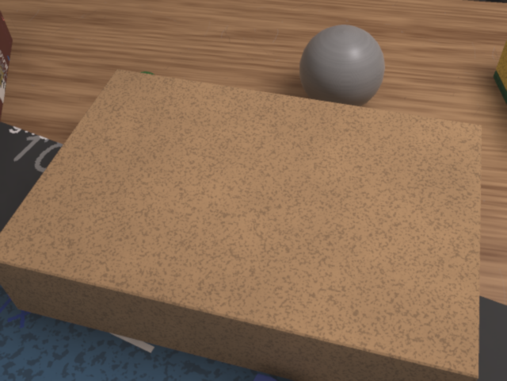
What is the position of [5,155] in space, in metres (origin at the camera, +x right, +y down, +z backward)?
(-0.165, -0.023, -0.366)

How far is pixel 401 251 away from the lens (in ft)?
0.814

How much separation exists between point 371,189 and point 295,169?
0.130 ft

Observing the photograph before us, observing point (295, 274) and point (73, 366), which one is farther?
point (73, 366)

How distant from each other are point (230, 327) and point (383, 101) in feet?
0.726

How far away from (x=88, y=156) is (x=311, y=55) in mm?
155

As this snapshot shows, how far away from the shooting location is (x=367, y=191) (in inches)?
10.70

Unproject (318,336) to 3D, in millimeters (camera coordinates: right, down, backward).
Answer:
(26, 59, -222)

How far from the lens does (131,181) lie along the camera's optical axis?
0.281 meters

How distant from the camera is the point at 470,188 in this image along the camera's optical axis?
271mm

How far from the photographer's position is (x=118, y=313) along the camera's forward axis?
0.257m

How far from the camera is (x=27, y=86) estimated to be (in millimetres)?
414

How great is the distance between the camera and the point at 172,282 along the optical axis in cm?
24.1

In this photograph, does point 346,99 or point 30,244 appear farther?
point 346,99

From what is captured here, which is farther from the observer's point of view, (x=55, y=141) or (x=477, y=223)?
(x=55, y=141)

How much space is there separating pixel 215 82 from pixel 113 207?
171 millimetres

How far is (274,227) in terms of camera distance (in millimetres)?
259
